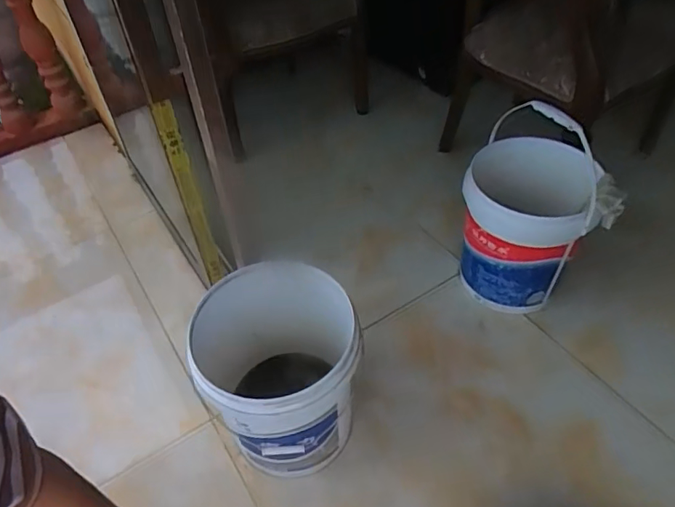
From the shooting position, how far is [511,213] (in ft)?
3.801

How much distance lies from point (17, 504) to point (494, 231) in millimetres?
1095

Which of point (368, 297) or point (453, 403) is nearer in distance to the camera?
point (453, 403)

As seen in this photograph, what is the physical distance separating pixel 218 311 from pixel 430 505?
57.4cm

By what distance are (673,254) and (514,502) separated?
840mm

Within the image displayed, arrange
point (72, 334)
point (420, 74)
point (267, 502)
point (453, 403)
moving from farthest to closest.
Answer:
point (420, 74)
point (72, 334)
point (453, 403)
point (267, 502)

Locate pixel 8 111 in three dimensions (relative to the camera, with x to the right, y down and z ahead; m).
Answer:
(-1.357, -0.582, 2.095)

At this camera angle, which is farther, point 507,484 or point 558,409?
point 558,409

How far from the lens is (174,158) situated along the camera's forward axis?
1116 mm

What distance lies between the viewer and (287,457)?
993mm

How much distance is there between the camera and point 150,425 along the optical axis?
3.913ft

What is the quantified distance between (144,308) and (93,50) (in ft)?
3.605

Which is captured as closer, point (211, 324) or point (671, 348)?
point (211, 324)

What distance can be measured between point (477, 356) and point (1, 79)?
2.215 m

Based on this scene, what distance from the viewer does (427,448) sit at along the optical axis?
1.153m

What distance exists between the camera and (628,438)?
3.909 feet

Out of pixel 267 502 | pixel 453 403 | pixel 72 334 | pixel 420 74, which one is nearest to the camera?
pixel 267 502

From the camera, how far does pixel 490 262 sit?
50.41 inches

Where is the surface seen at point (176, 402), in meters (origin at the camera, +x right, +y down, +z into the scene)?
(-0.384, 0.355, 1.234)

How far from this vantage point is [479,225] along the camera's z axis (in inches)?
49.55

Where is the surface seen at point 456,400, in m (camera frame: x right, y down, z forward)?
(0.277, 0.344, 1.242)

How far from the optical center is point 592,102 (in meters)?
1.341

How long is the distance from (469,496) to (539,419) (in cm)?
26.9
